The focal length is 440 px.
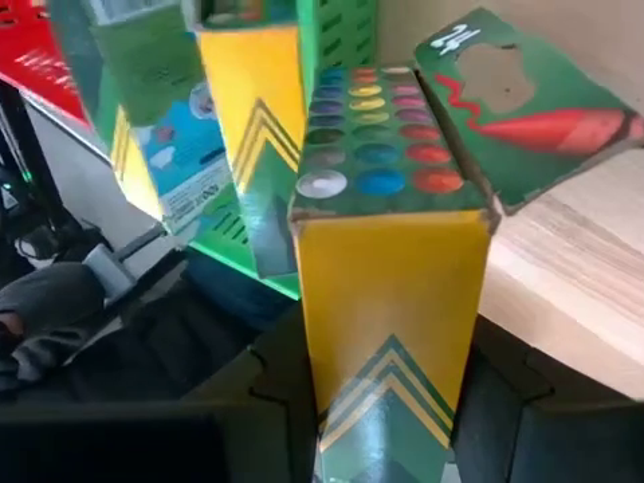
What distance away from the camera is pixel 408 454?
8.4cm

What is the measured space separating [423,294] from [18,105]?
472 mm

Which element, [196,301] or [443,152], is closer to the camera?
[443,152]

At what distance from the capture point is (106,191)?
8.840ft

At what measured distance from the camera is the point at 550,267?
18.4 centimetres

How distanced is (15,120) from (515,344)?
19.12 inches

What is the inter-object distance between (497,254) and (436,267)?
15.0 cm

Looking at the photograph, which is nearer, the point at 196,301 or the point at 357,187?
the point at 357,187

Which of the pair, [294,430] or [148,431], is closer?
[148,431]

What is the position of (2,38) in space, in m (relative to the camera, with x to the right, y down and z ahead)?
(-0.169, -0.108, 0.235)

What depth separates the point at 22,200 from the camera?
0.486 meters

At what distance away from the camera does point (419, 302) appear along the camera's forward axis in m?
0.065

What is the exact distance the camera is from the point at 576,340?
0.200 metres

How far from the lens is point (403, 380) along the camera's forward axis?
7.4cm

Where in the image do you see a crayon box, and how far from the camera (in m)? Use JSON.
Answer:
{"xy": [384, 270], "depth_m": 0.062}

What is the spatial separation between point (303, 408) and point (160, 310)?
89.1 centimetres

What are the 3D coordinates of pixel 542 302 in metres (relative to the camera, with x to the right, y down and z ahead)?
(0.103, 0.028, 0.198)

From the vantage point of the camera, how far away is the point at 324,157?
2.84 inches
